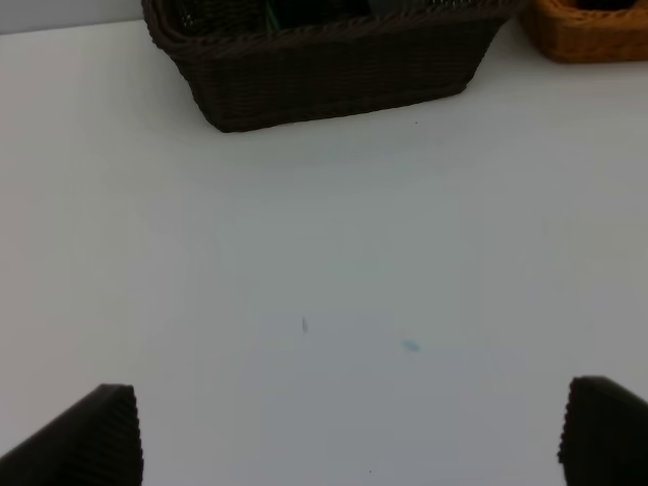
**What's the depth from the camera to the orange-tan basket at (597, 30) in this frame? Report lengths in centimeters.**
Approximately 56.5 cm.

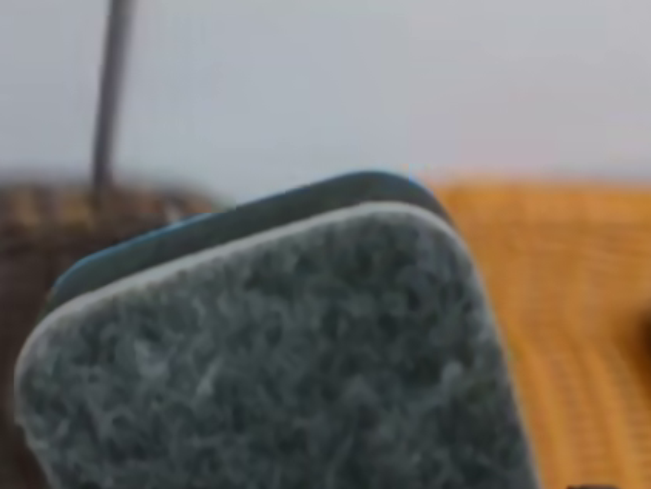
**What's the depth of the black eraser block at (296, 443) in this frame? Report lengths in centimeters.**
Approximately 9.9 cm.

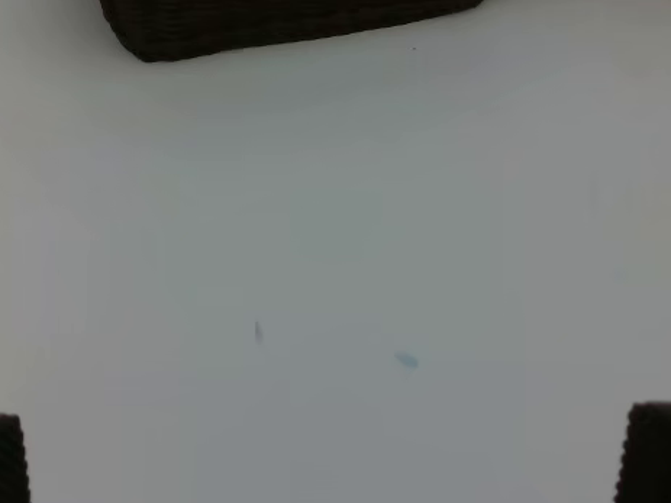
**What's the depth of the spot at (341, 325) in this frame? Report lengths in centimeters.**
Approximately 43.8 cm.

